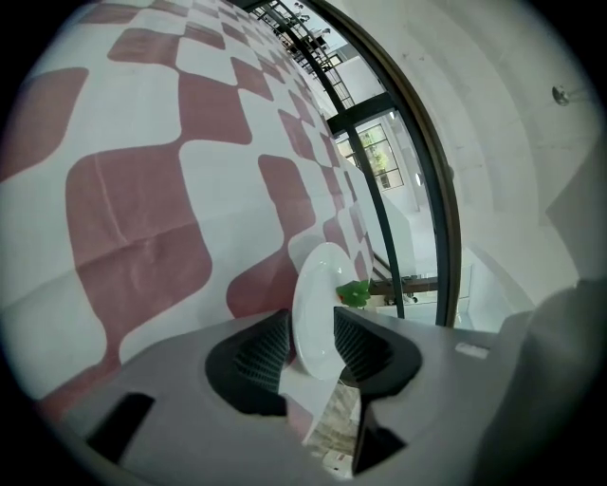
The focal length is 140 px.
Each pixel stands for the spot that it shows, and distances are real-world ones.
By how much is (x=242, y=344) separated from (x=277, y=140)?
191 mm

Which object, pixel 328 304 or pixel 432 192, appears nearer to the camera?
pixel 328 304

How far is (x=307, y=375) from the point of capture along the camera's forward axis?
0.117 metres

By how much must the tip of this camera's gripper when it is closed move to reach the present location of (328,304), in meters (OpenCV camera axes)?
(0.018, 0.016, 0.043)

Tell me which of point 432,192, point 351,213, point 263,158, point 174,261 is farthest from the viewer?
point 432,192

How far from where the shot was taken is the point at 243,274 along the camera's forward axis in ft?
0.283

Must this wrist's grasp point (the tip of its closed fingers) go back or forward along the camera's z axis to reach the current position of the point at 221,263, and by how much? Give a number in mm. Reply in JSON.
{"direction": "back", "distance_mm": 34}

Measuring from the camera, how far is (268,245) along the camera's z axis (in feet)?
0.355

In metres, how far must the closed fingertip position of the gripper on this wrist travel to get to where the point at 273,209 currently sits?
0.090

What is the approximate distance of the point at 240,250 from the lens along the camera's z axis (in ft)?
0.289

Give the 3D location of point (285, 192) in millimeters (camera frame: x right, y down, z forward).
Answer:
(-20, -51, 139)

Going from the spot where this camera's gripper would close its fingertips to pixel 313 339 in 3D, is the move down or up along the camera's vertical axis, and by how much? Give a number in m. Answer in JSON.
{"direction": "down", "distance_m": 0.047}

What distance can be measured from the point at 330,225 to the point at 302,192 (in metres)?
0.066

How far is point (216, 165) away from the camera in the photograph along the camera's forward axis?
8.3 cm

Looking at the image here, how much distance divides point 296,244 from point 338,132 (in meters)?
0.519

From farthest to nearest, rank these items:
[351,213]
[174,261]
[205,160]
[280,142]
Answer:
1. [351,213]
2. [280,142]
3. [205,160]
4. [174,261]

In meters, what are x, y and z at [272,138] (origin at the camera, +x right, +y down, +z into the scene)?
(-0.038, -0.119, 0.140)

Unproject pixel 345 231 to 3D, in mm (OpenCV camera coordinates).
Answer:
(70, -20, 248)

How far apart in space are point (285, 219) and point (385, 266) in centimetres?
241.6

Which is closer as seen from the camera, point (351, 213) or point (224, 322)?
point (224, 322)

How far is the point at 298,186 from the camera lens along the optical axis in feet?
0.523

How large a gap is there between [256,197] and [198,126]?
0.072m

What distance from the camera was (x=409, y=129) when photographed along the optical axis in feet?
1.047

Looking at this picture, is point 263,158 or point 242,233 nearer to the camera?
point 242,233

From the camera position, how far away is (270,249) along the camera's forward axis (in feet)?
0.357

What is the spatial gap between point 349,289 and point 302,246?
0.080 metres

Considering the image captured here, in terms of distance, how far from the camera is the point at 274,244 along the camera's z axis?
113 millimetres
